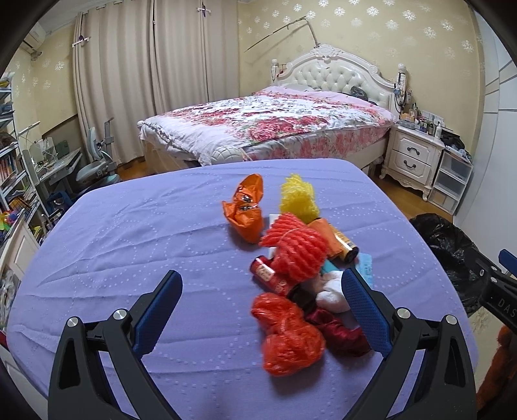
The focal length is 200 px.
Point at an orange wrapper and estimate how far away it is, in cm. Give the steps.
Position in the image: (245, 208)
Edges: (222, 209), (260, 208)
Size in pixels = sqrt((260 - 222)^2 + (209 - 208)^2) = 38 px
True size ≈ 4.9 cm
Depth = focal length * true size / size in pixels = 200 * 4.9 / 38 = 25.8 cm
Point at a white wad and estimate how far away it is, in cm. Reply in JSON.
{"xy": [331, 292], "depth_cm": 15.3}
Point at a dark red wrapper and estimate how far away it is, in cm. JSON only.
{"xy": [339, 333], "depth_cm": 13.3}
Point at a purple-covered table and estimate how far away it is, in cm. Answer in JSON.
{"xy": [129, 233], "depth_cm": 27.1}
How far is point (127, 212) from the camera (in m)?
0.317
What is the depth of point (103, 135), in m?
1.758
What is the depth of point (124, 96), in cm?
171.9
